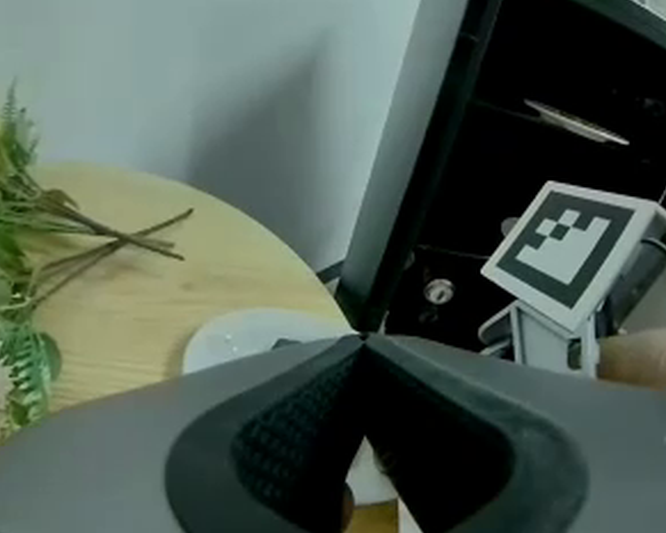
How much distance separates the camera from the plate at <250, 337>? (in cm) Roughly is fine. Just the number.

25

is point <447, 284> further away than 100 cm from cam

No.

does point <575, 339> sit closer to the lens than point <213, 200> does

Yes.

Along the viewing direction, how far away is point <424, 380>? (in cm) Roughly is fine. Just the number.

9

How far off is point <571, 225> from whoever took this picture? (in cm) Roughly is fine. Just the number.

13

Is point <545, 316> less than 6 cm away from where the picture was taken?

No.

